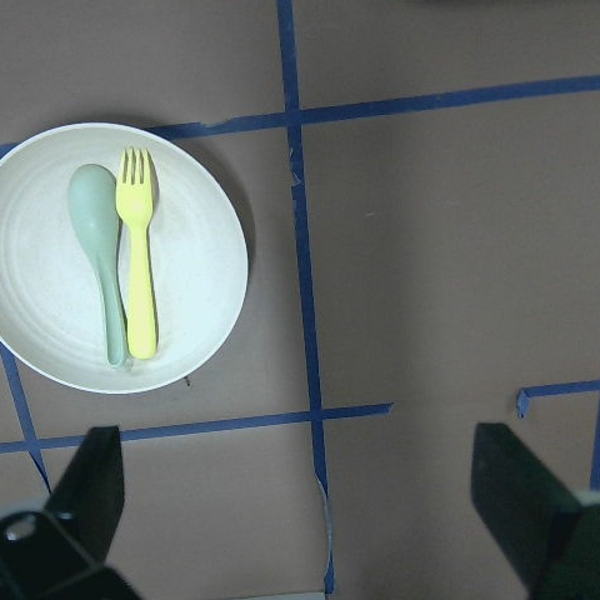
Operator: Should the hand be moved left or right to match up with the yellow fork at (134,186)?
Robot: Left
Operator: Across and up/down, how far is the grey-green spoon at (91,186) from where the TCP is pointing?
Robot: 5.2 inches to the left / 2.5 inches up
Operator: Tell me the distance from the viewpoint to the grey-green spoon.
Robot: Around 16.3 inches
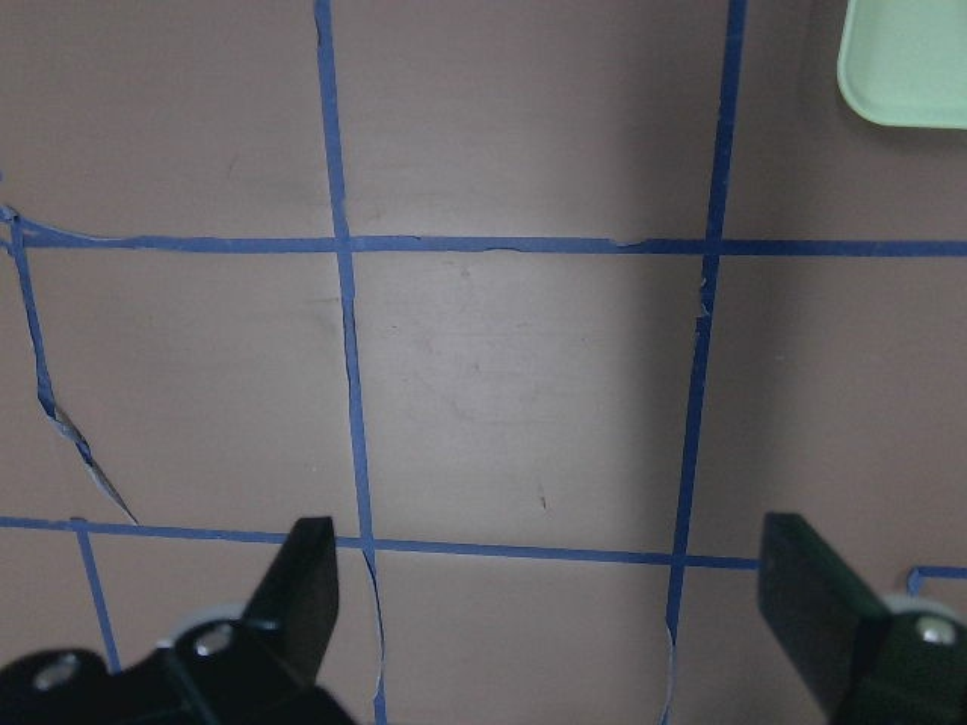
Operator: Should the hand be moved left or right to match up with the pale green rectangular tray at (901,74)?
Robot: Right
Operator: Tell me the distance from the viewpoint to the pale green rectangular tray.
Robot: Around 15.8 inches
